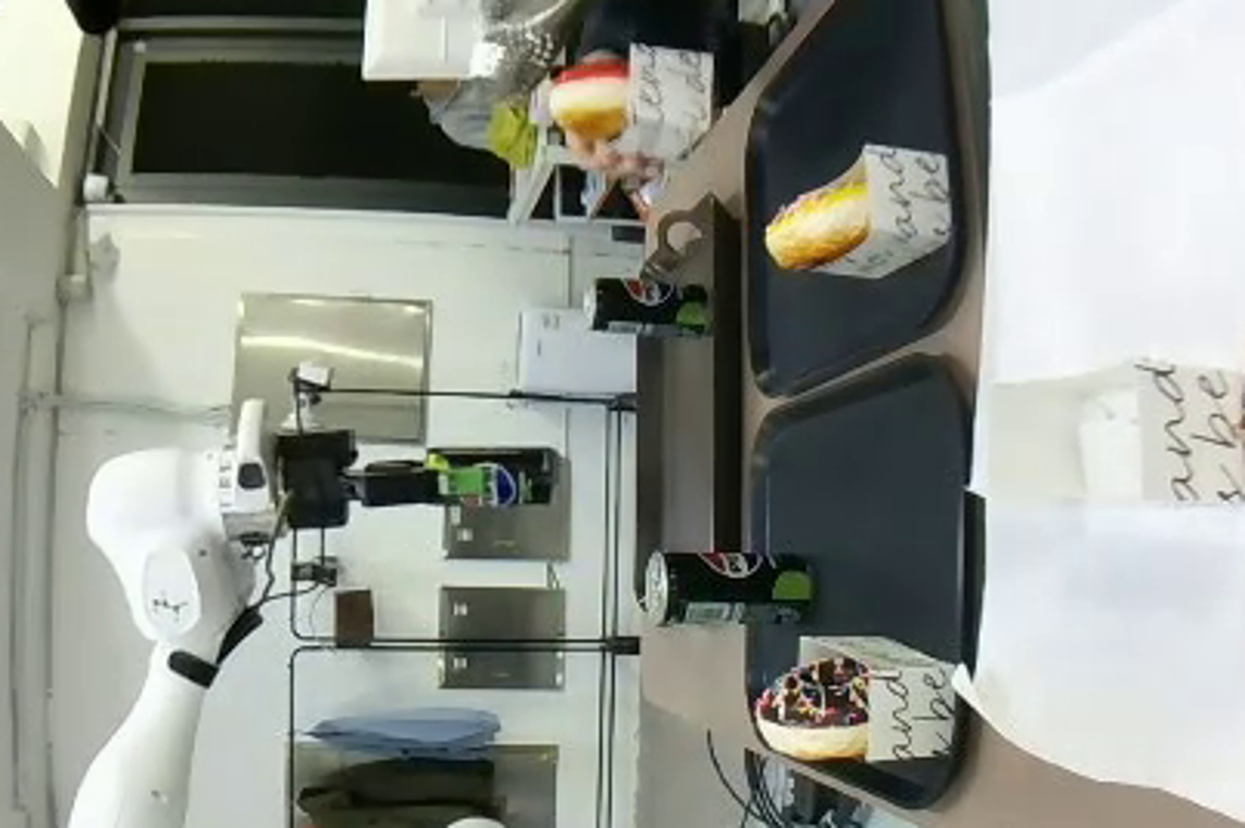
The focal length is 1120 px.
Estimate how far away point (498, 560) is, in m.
4.116
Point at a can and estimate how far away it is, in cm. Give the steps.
Location: (687, 585)
Edge pixels: (644, 587), (814, 587)
Apparent span = 814 - 644 = 170 px
Physical span ≈ 12.5 cm
Depth = focal length * physical span / apparent span = 1120 * 12.5 / 170 = 82.4 cm
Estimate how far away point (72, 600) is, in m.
4.186
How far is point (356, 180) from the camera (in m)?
4.294
